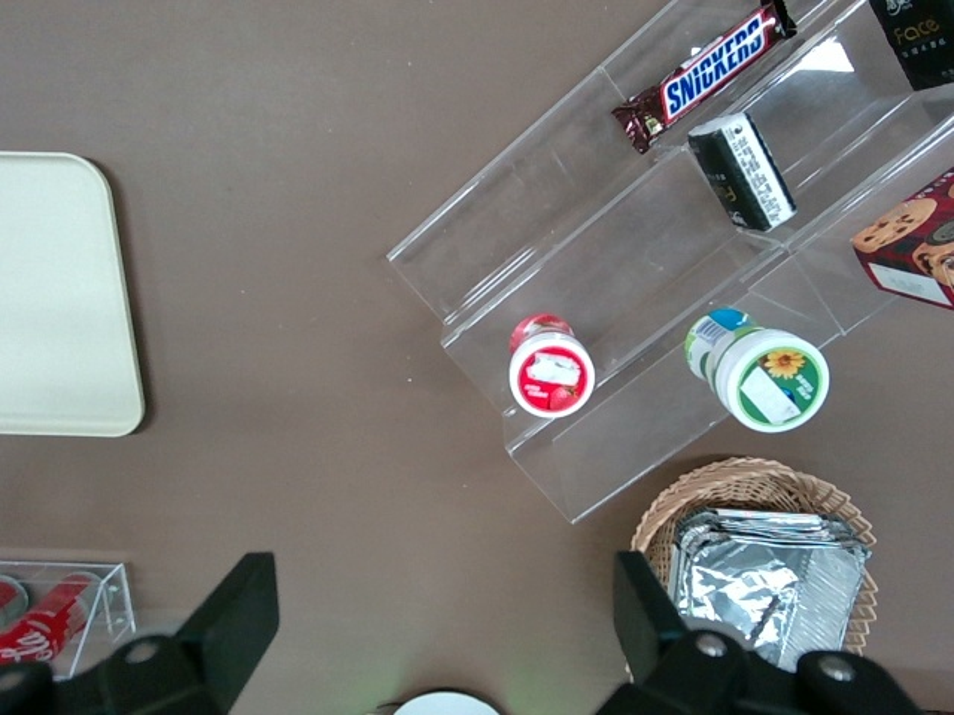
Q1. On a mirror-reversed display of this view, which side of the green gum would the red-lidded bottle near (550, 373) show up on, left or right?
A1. right

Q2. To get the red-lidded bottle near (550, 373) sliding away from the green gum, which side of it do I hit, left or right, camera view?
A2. right

